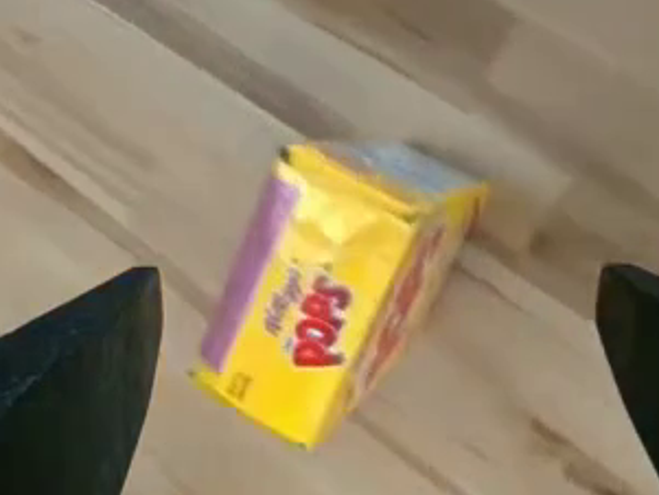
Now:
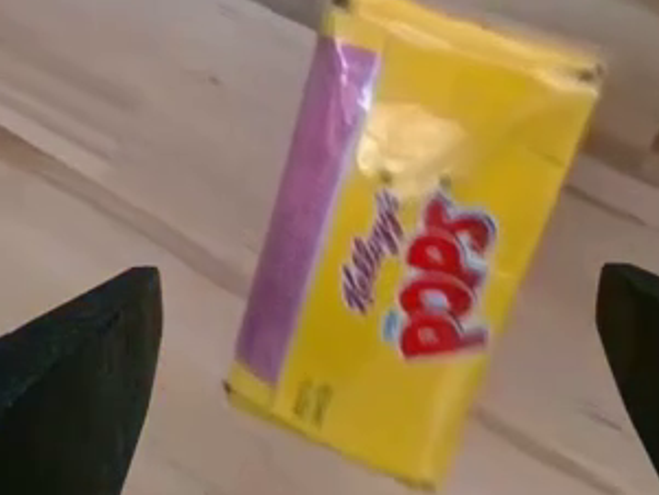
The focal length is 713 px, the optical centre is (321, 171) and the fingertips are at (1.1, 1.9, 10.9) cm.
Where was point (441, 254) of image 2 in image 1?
[320, 307]
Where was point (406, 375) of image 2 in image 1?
[294, 376]
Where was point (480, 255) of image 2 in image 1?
[342, 310]
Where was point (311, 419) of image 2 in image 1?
[238, 396]
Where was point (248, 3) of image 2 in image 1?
[245, 101]
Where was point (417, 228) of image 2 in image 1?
[308, 291]
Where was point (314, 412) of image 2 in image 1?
[239, 392]
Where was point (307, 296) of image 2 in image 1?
[244, 321]
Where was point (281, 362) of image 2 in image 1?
[224, 359]
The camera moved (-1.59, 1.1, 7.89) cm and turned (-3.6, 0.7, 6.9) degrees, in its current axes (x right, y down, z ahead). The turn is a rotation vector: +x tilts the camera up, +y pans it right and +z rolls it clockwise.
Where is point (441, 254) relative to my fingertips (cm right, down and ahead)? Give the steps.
In image 1: (320, 307)
Lens distortion: small
Without the rotation = (320, 307) rotated by (3.6, -0.7, -6.9) degrees = (325, 261)
Shift in x = 325 - 441 = -116 px
Pixels from centre = 325 - 321 = 4 px
Depth = (focal length * move right - pixels from centre * move ahead) / shift = (713 * (-1.59) - 4 * 7.89) / (-116) = (-1133.67 - 31.56) / (-116) = -1165.23 / (-116) = 10.0 cm
Right of the camera = (x - centre x) * depth / focal length = (441 - 321) * 10.0 / 713 = 1.7 cm
Down from the camera = (y - centre y) * depth / focal length = (254 - 171) * 10.0 / 713 = 1.2 cm
From the fingertips = (right, down, depth) - fingertips = (1.7, 1.2, 10.0) - (1.1, 1.9, 10.9) = (0.6, -0.7, -0.9) cm
Is that point where the fingertips would close? yes
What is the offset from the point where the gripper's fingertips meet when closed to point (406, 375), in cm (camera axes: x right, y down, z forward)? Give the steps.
In image 1: (294, 376)
Lens distortion: small
Without the rotation = (294, 376) rotated by (3.6, -0.7, -6.9) degrees = (308, 331)
Shift in x = 308 - 406 = -98 px
Pixels from centre = 308 - 321 = -13 px
Depth = (focal length * move right - pixels from centre * move ahead) / shift = (713 * (-1.59) - (-13) * 7.89) / (-98) = (-1133.67 - (-102.57)) / (-98) = -1031.1 / (-98) = 10.5 cm
Right of the camera = (x - centre x) * depth / focal length = (406 - 321) * 10.5 / 713 = 1.3 cm
Down from the camera = (y - centre y) * depth / focal length = (375 - 171) * 10.5 / 713 = 3.0 cm
From the fingertips = (right, down, depth) - fingertips = (1.3, 3.0, 10.5) - (1.1, 1.9, 10.9) = (0.2, 1.1, -0.4) cm
Is that point where the fingertips would close? yes
